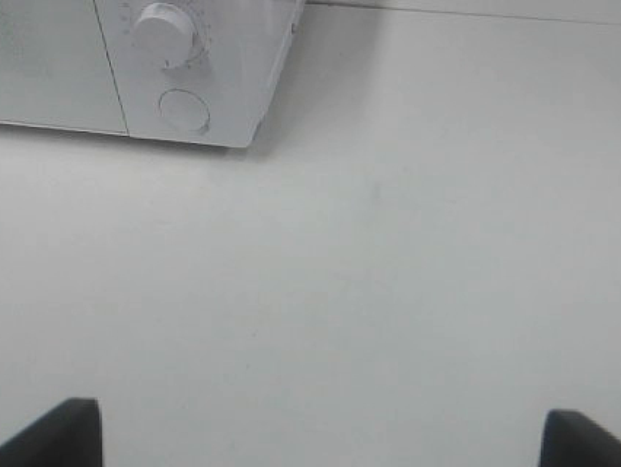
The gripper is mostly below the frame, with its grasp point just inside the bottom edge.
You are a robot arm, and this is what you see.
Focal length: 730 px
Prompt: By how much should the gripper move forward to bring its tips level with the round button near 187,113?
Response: roughly 41.7 cm

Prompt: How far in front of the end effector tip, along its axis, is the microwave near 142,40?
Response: roughly 37.8 cm

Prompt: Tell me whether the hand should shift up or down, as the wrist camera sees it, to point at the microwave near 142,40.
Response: up

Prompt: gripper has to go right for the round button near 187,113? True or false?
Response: false

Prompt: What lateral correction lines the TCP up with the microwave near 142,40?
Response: 10.9 cm to the left

